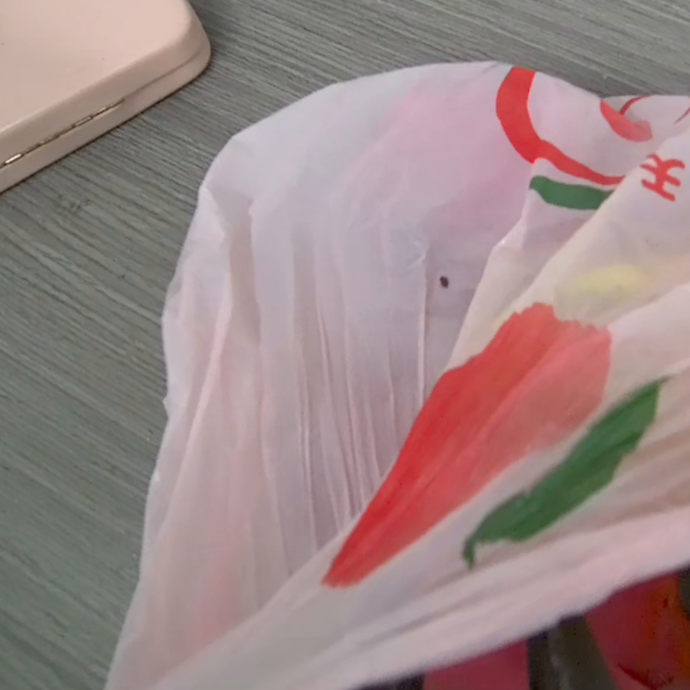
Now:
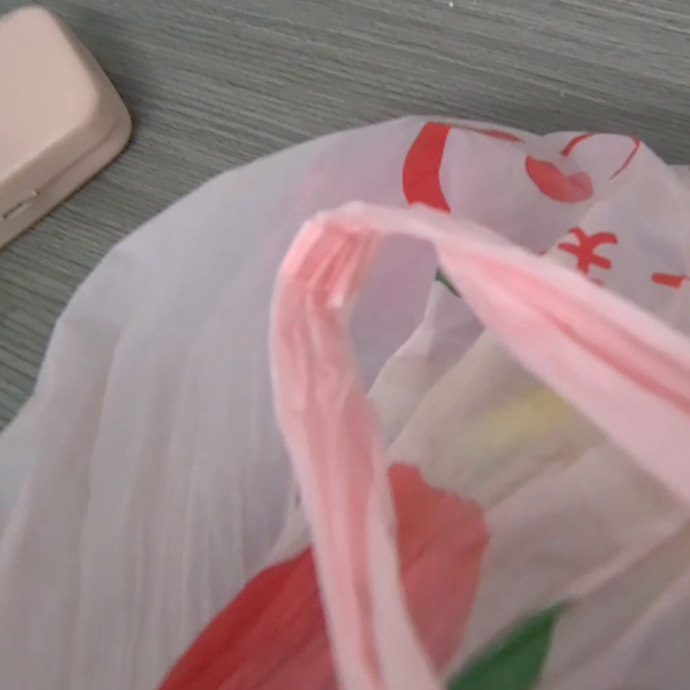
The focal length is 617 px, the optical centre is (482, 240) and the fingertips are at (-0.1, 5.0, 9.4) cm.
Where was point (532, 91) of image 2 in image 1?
[577, 70]
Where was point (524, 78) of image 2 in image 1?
[572, 58]
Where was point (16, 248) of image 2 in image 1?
[92, 149]
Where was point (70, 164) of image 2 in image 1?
[158, 76]
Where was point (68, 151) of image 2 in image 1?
[160, 63]
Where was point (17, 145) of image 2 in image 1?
[117, 51]
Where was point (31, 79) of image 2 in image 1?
out of view
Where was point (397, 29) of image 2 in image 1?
[461, 1]
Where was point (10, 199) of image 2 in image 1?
[105, 99]
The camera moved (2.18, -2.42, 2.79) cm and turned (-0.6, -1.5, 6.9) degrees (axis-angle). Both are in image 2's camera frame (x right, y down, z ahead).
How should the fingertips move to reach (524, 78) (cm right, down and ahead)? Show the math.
Same point in image 1: (572, 58)
Lens distortion: small
Without the rotation = (572, 58) rotated by (0.6, 1.5, -6.9) degrees = (566, 40)
Parallax in x = 566 - 524 = 42 px
Pixels from centre = 566 - 482 = 84 px
Depth = (focal length * move right - pixels from centre * move ahead) / parallax = (617 * 2.18 - 84 * 2.79) / 42 = (1345.06 - 234.36) / 42 = 1110.7 / 42 = 26.4 cm
Right of the camera ~ 1.8 cm
Down from the camera ~ -6.5 cm
Offset = (right, down, depth) - fingertips = (1.8, -6.5, 26.4) - (-0.1, 5.0, 9.4) = (1.9, -11.5, 17.0) cm
Would the fingertips close on that exact spot? no
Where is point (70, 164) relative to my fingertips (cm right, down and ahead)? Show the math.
Same point in image 1: (158, 76)
Lens distortion: small
Without the rotation = (158, 76) rotated by (0.6, 1.5, -6.9) degrees = (160, 110)
Parallax in x = 160 - 70 = 90 px
Pixels from centre = 160 - 482 = -322 px
Depth = (focal length * move right - pixels from centre * move ahead) / parallax = (617 * 2.18 - (-322) * 2.79) / 90 = (1345.06 - (-898.38)) / 90 = 2243.44 / 90 = 24.9 cm
Right of the camera ~ -16.6 cm
Down from the camera ~ -2.9 cm
Offset = (right, down, depth) - fingertips = (-16.6, -2.9, 24.9) - (-0.1, 5.0, 9.4) = (-16.5, -7.9, 15.5) cm
Would the fingertips close on that exact spot? no
